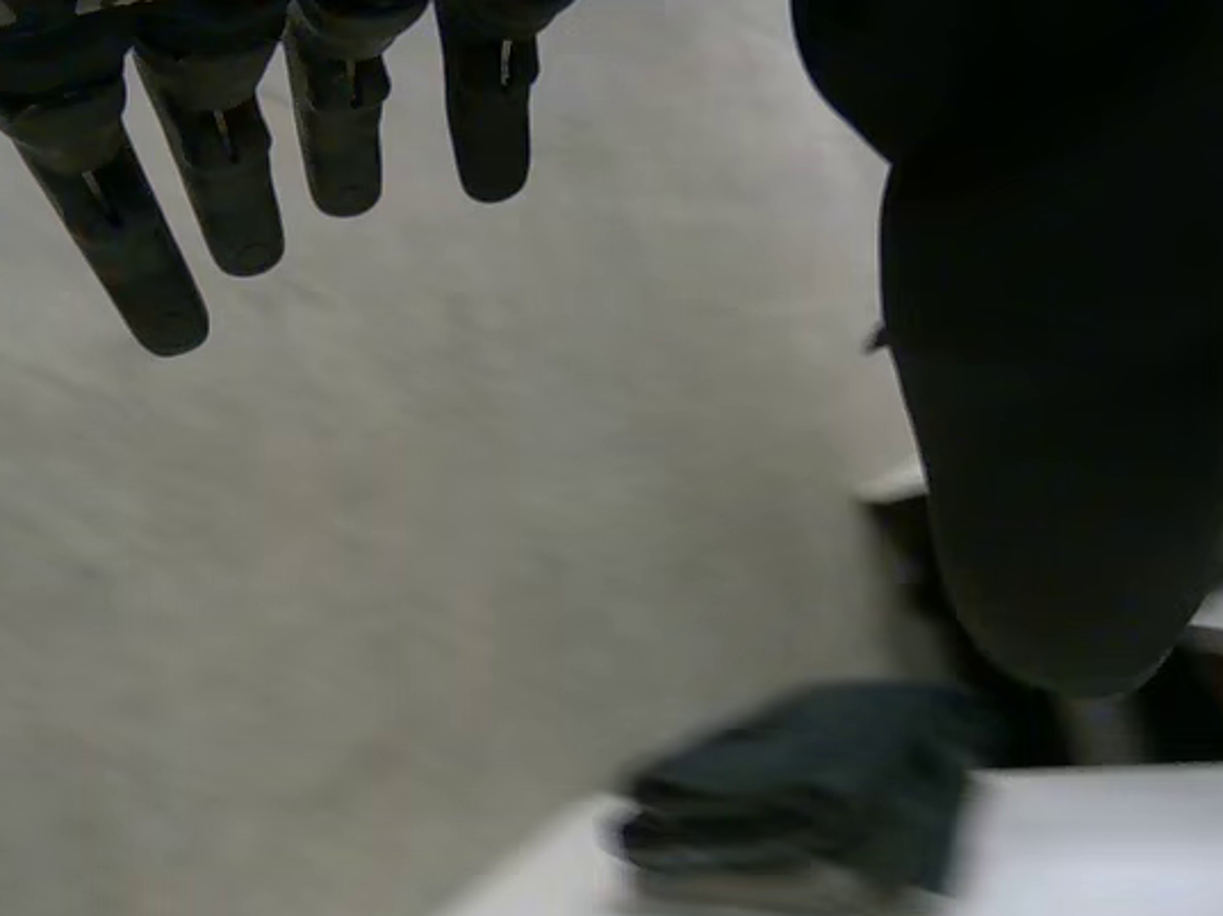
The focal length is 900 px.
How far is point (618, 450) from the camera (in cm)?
117.8
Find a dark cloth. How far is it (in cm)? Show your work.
Pixel: (846, 775)
Edge pixels: (638, 771), (963, 792)
Apparent span = √((963 - 638)² + (792 - 771)²) = 326 px
Physical span ≈ 22.0 cm
Distance = focal length × physical span / apparent span = 900 × 22.0 / 326 = 60.7 cm
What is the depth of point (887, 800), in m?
0.558
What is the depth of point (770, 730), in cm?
68.1
